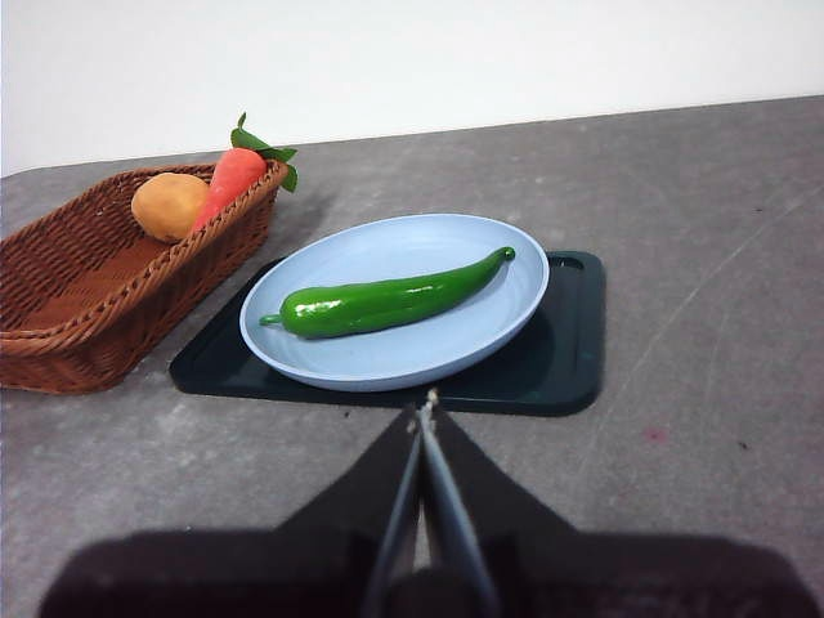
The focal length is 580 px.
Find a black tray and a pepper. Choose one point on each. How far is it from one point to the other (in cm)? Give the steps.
Black tray: pixel (545, 374), depth ~ 31.8 cm
Pepper: pixel (353, 308), depth ~ 36.0 cm
Gap in the image plane ~ 11.6 cm
Depth gap = 36.0 - 31.8 = 4.2 cm
Straight-line distance = sqrt(gap in the image plane**2 + depth gap**2) = sqrt(11.6**2 + 4.2**2) = 12.3 cm
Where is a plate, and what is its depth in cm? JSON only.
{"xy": [402, 357], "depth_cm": 34.7}
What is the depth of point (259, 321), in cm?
38.0
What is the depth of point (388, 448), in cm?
10.4
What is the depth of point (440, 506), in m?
0.10
